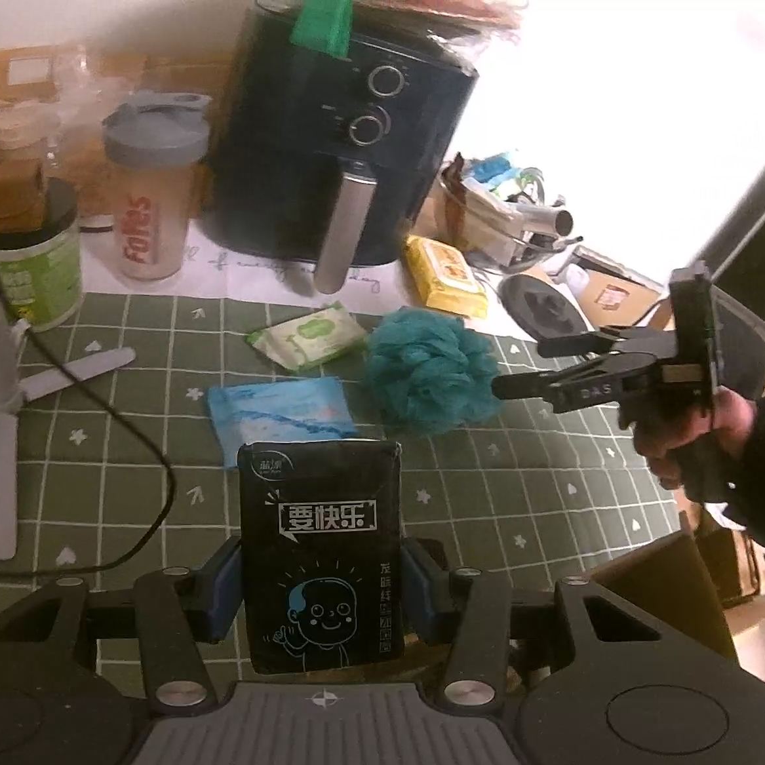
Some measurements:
Judging by the image, how wide do you think the pouf is (millimetres)? A rough figure will do. Approximately 120 mm.
How far into the scene is the cardboard box, counting from the camera (millimetres)? A rough figure will do. Estimated at 276 mm.
Of the pouf and the green-and-white wipes packet at 308,335, which one is farther from the camera? The green-and-white wipes packet is more distant.
How far is the blue wipes packet at 278,416 from where the picture was taken (millimetres)? A rough figure will do. Roughly 402 mm from the viewpoint.
